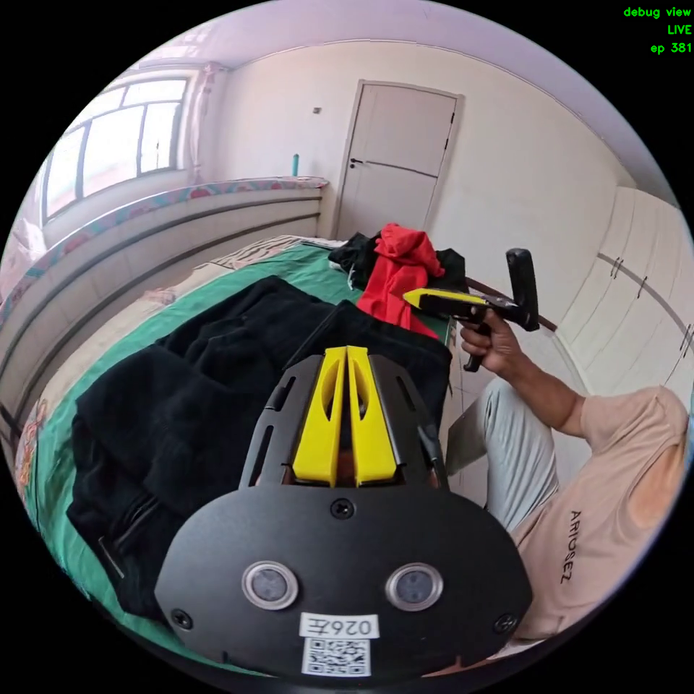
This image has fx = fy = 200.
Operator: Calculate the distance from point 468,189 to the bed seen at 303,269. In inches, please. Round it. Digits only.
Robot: 90
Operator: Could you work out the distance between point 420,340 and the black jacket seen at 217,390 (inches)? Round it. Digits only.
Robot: 21
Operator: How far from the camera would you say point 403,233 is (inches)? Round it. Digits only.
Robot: 28
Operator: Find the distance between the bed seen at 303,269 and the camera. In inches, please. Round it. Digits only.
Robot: 35
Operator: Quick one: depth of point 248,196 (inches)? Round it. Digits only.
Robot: 57
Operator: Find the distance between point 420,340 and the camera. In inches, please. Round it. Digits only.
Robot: 22
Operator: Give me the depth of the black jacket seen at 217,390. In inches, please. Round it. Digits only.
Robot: 15
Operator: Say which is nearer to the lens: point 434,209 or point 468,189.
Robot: point 468,189
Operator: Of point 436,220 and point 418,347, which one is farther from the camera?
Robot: point 436,220
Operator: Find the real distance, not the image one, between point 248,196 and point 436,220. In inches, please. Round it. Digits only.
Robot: 84
